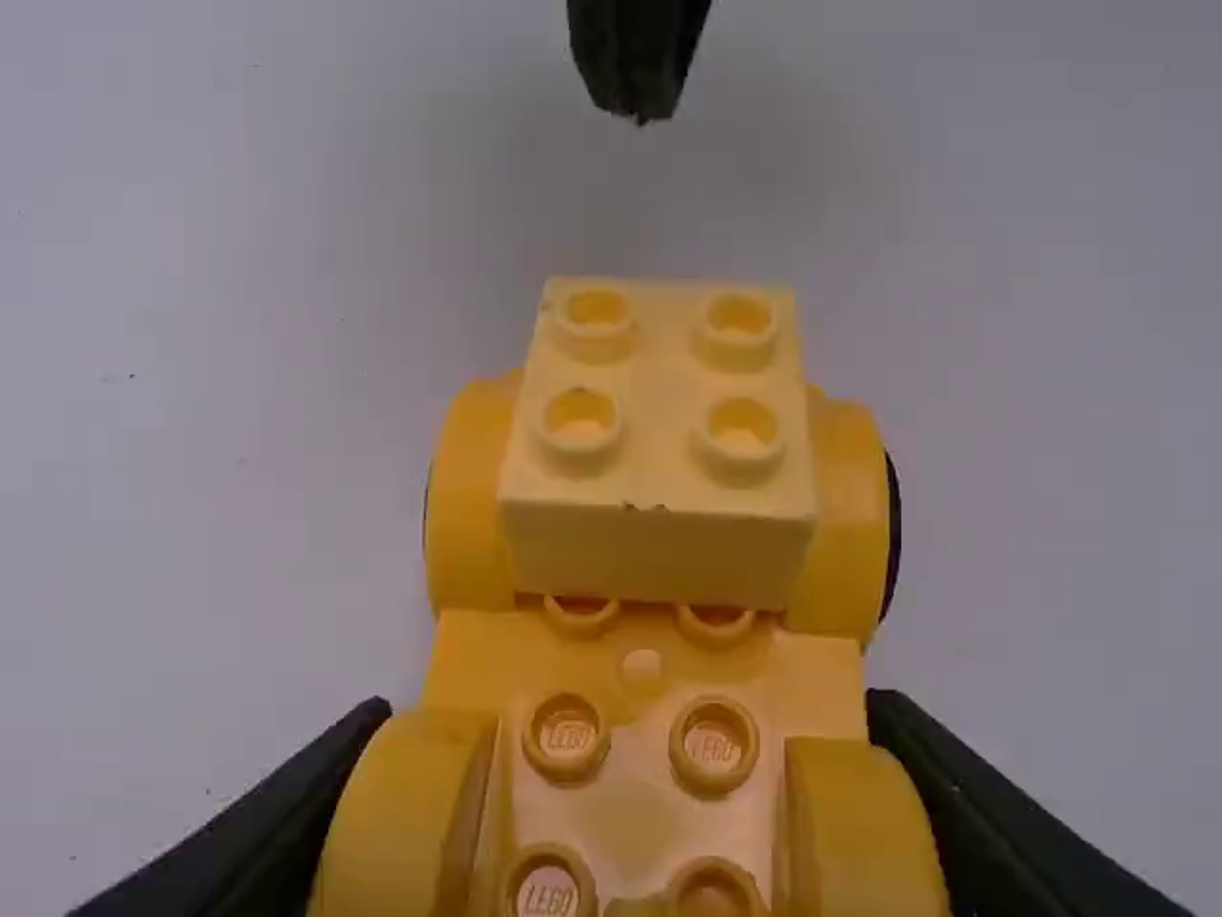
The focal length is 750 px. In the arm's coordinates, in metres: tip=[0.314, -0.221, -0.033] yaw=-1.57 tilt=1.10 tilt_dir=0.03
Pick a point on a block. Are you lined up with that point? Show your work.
Block: at (657, 553)
Going straight down, the gripper lands at: (631, 736)
Error right in the image ~ 0.005 m
Error up in the image ~ 0.010 m
Image right, in the arm's axes = (cos(yaw), sin(yaw)) = (cos(-1.57), sin(-1.57)) = (0.001, -1.000)
Image up, in the arm's axes = (-sin(yaw), cos(yaw)) = (1.000, 0.001)
Move = error right * image right + error up * image up = 0.005 * (0.001, -1.000) + 0.010 * (1.000, 0.001) = (0.010, -0.005) m
Goal = tip + move = (0.314, -0.221) + (0.010, -0.005) = (0.324, -0.226) m
Length of the move = sqrt(0.010**2 + (-0.005)**2) = 0.011 m
Lined up (within 0.02 m)? 0.011 < 0.02, so yes
